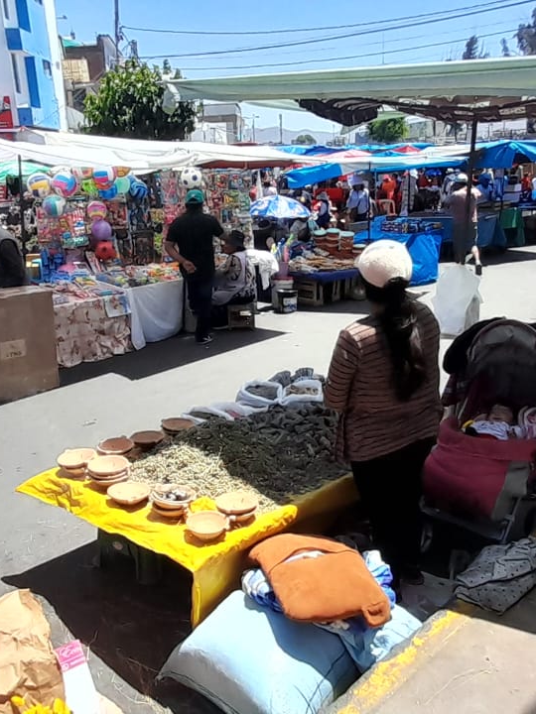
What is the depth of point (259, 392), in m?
5.039
